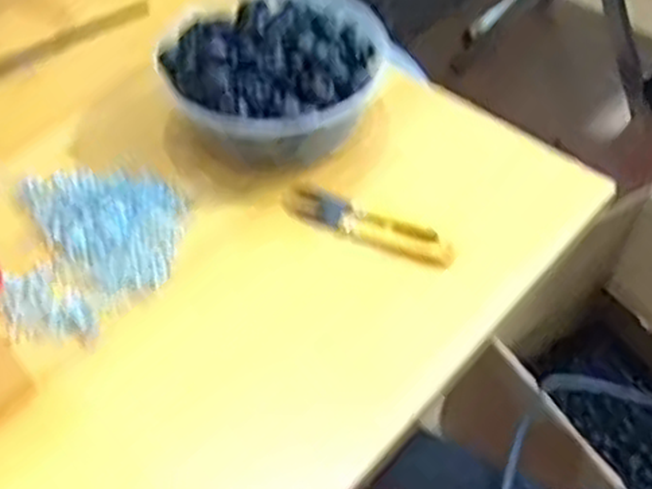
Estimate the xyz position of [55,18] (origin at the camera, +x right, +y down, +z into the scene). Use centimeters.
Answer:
(-19.9, -16.8, 63.8)

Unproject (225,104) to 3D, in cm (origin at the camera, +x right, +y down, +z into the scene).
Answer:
(-5.8, -8.1, 49.3)

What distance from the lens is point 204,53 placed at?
1.665ft

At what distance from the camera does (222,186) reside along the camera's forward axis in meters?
0.524

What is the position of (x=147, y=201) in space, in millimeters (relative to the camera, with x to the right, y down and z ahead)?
(-104, -25, 504)

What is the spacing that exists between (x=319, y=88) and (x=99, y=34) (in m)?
0.218

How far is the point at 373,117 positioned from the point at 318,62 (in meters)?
0.073

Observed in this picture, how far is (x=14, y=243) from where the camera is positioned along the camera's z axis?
0.503 metres

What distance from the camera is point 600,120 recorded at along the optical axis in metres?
1.542

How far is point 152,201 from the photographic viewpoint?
50.4 centimetres

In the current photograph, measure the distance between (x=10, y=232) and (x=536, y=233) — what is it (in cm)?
33.0

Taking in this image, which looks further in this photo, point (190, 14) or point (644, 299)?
point (644, 299)

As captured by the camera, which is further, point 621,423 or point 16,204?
point 621,423

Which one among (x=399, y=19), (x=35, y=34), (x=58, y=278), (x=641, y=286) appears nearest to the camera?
(x=58, y=278)

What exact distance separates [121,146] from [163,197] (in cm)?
8.6

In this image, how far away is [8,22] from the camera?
63.4cm

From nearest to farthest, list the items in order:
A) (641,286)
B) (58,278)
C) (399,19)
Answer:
(58,278) → (641,286) → (399,19)

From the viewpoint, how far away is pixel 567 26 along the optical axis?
4.688 ft

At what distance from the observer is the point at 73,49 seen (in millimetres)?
627

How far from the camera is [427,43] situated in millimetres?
1273

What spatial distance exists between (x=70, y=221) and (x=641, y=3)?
1190 mm

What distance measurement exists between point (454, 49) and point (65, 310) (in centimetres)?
92.8

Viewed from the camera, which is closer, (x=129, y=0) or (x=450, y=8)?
(x=129, y=0)
